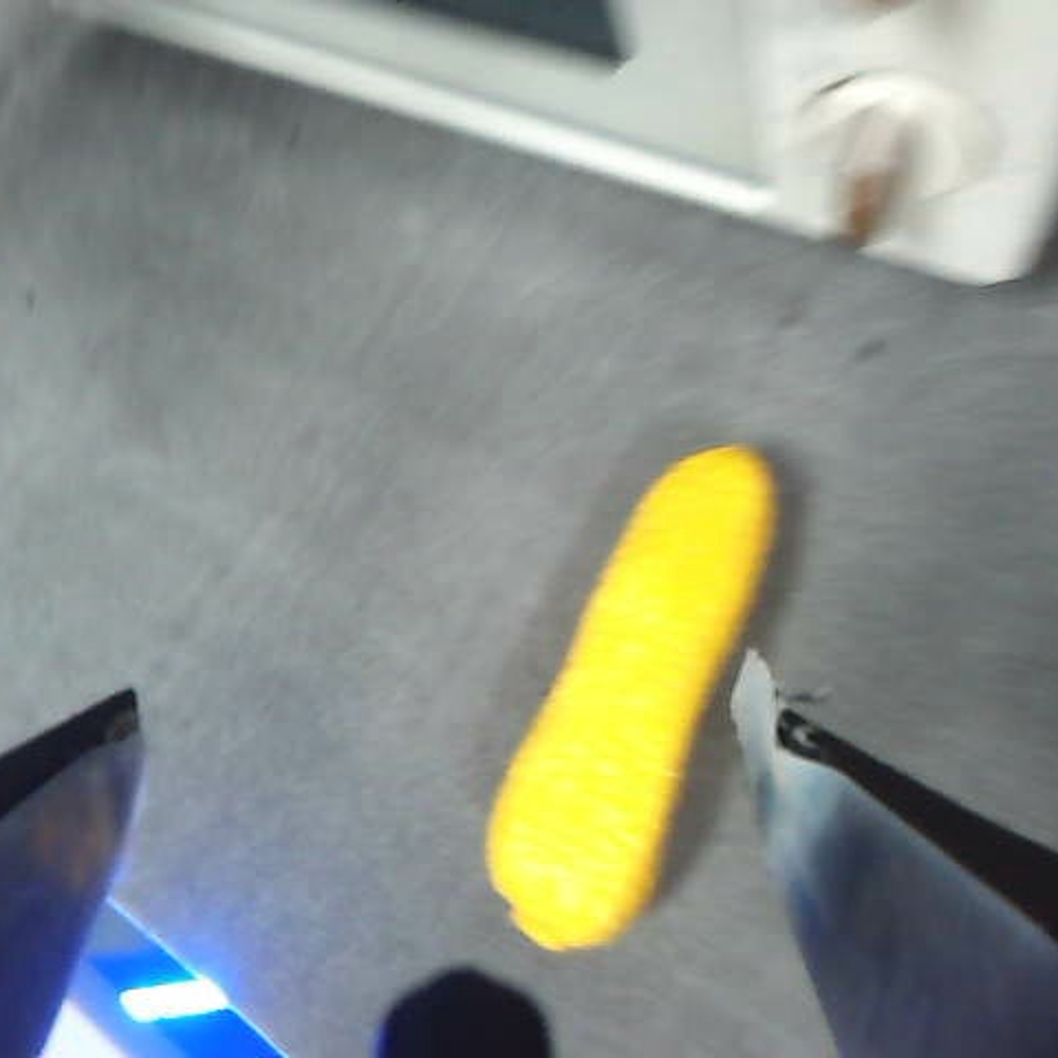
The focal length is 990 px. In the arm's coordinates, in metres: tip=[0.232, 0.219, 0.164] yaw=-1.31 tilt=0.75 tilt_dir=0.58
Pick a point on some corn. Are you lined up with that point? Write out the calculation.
Corn: at (664, 627)
Where the gripper would land if lowered vertically: (598, 798)
Offset right in the picture ≈ 0.022 m
Offset up in the picture ≈ 0.042 m
Picture right, in the arm's axes = (cos(yaw), sin(yaw)) = (cos(-1.31), sin(-1.31)) = (0.258, -0.966)
Picture up, in the arm's axes = (-sin(yaw), cos(yaw)) = (0.966, 0.258)
Move = offset right × picture right + offset up × picture up = 0.022 × (0.258, -0.966) + 0.042 × (0.966, 0.258) = (0.046, -0.010) m
Target = tip + move = (0.232, 0.219) + (0.046, -0.010) = (0.278, 0.209) m
Length of the move = √(0.046² + (-0.010)²) = 0.047 m
Lined up (within 0.02 m)? 0.047 ≥ 0.02, so no
